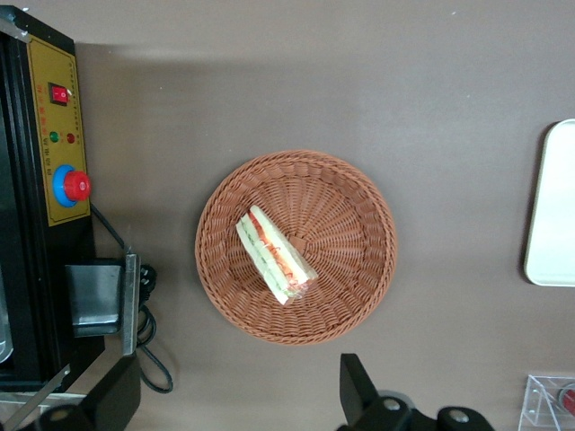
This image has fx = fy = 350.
the round reddish-brown basket seen at (349, 197) width estimate	29.0 cm
cream tray (x, y)	(552, 206)
sandwich (x, y)	(274, 256)
